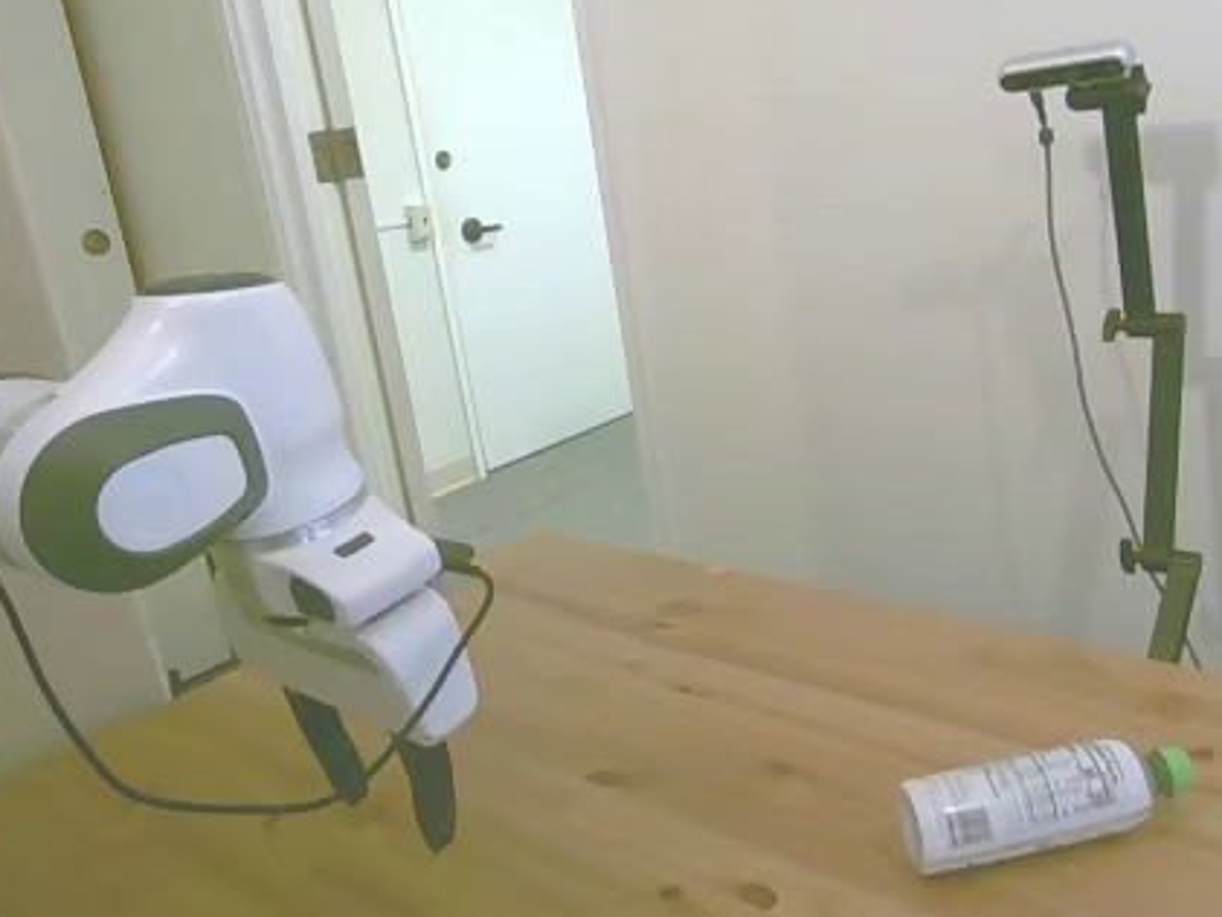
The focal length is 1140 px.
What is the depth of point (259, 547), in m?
0.597
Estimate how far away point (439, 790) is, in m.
0.666
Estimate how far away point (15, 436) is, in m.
0.524
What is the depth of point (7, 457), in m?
0.519
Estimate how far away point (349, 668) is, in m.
0.628
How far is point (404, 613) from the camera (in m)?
0.598
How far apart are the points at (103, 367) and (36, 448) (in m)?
0.053
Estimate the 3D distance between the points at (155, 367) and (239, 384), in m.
0.039
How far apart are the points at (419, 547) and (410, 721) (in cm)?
9.2
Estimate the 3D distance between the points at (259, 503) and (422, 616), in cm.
10.2
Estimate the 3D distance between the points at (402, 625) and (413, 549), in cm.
4.0
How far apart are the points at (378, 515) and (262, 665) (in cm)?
15.0
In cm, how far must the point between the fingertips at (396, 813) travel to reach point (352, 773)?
4.3
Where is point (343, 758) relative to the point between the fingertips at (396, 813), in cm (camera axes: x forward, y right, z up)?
1.5, -3.7, 3.0
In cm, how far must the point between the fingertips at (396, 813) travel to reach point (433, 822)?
5.3
